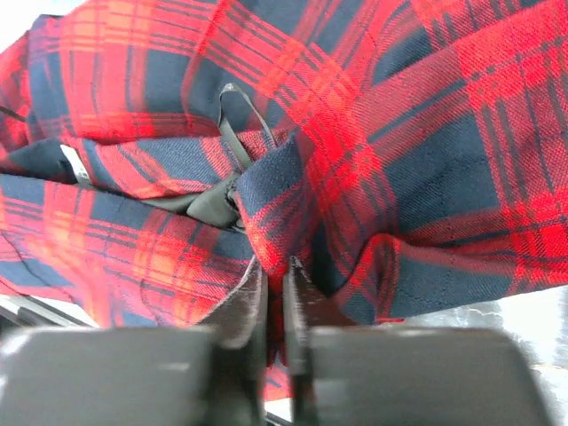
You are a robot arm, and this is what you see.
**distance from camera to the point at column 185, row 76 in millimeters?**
approximately 219 millimetres

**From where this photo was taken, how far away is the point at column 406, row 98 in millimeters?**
approximately 139 millimetres

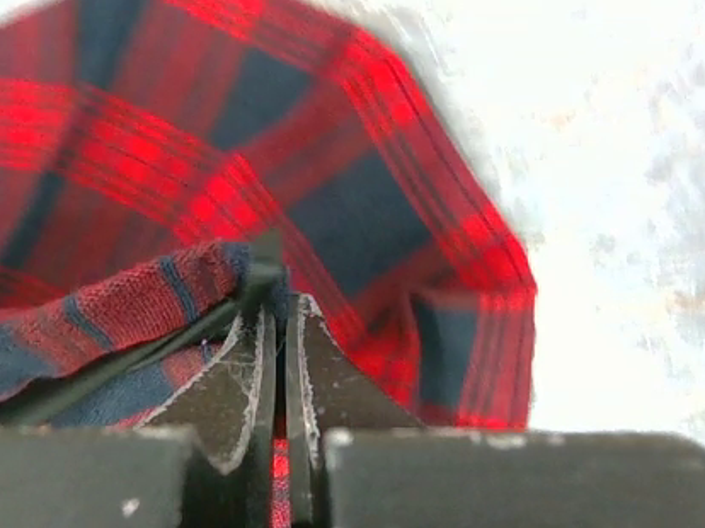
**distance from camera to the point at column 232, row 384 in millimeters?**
approximately 94 millimetres

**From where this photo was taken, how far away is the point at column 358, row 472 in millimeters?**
approximately 34 millimetres

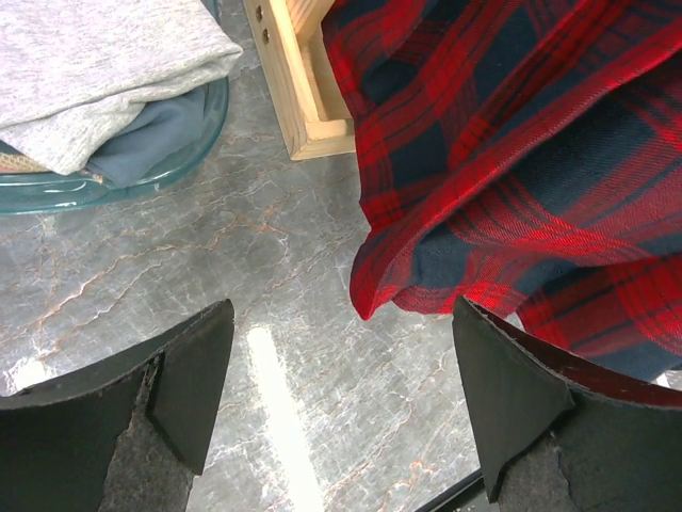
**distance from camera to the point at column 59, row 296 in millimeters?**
approximately 293 millimetres

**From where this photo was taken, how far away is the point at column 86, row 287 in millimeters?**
approximately 302 millimetres

